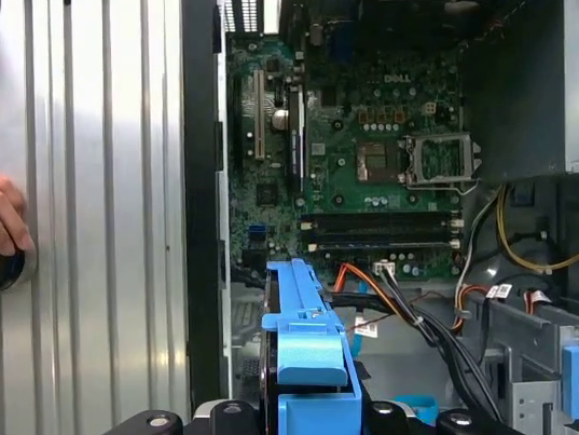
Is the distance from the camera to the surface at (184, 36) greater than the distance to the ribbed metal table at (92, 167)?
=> Nope
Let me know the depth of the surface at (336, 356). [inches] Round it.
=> 4in
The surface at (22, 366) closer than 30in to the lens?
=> Yep
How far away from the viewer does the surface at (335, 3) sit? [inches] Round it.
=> 14in
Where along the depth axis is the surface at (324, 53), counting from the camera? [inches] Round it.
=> 17in
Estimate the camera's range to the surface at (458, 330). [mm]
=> 408mm
